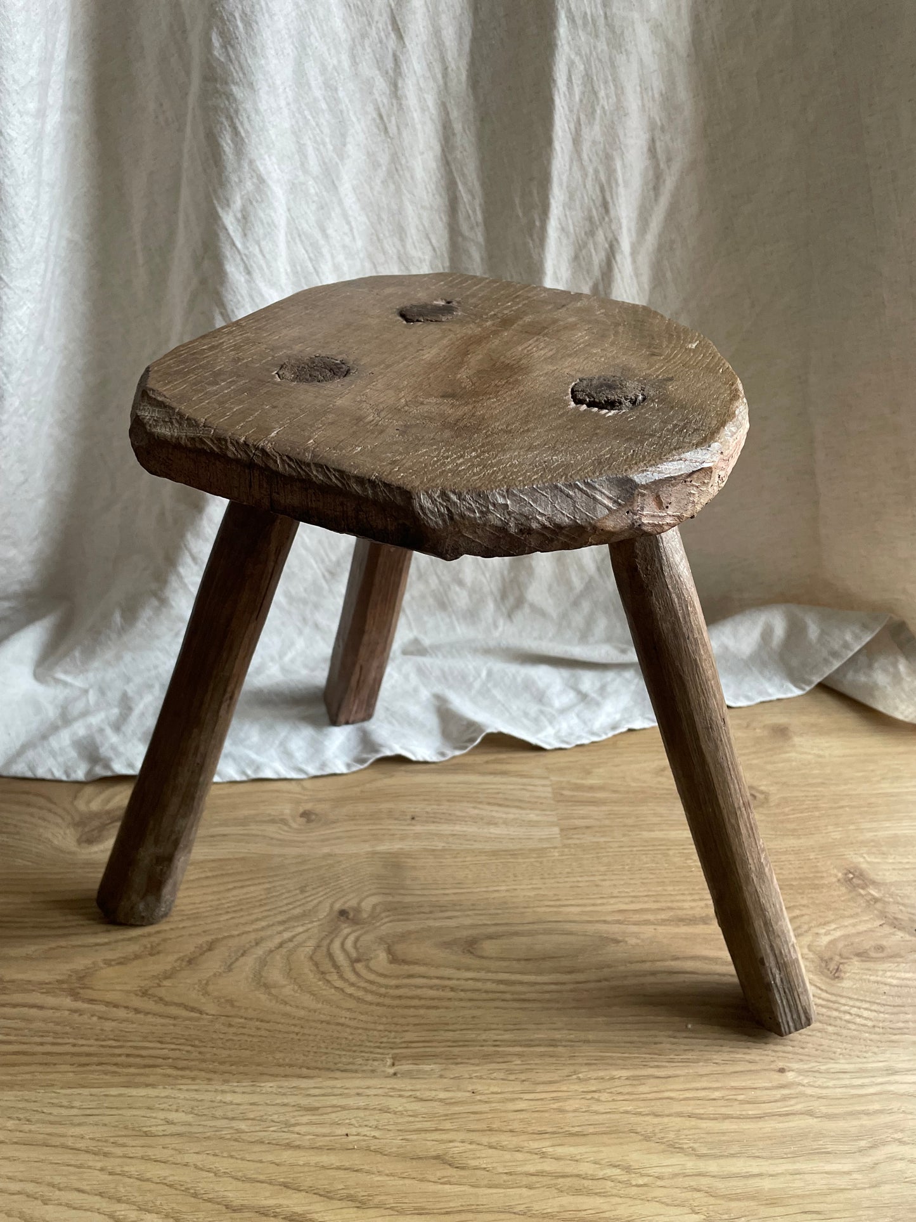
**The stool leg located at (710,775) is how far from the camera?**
78.1 cm

